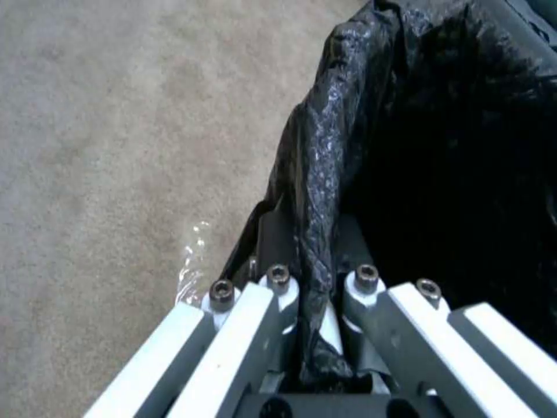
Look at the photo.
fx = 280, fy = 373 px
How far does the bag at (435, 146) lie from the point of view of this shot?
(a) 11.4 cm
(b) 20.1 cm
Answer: (b)
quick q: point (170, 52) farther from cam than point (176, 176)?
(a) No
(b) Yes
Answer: (b)
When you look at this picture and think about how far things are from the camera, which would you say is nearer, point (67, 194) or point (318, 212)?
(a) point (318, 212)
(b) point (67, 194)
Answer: (a)
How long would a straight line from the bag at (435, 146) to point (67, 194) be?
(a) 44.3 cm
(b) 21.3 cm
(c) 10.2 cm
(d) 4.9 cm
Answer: (a)
